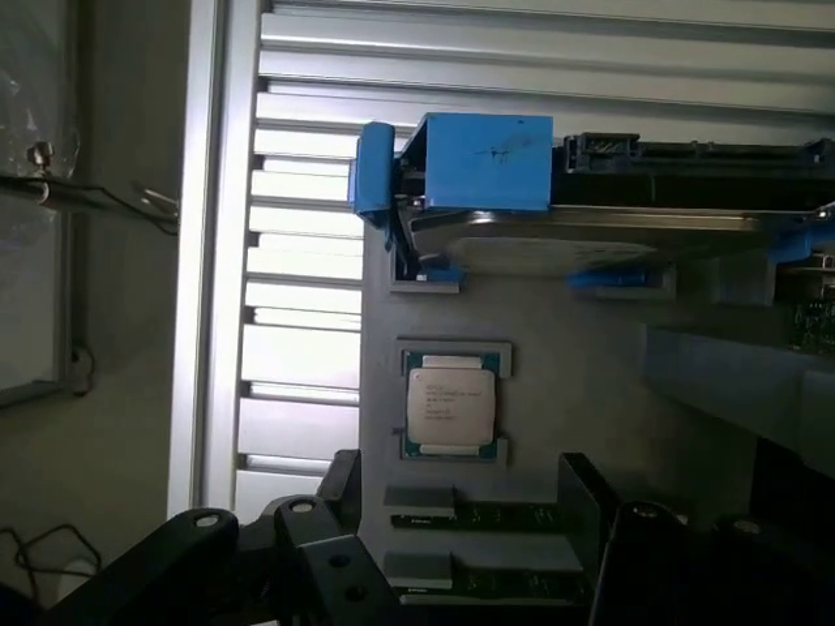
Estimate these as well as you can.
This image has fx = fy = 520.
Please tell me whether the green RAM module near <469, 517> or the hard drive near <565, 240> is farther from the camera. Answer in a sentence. It would be the green RAM module.
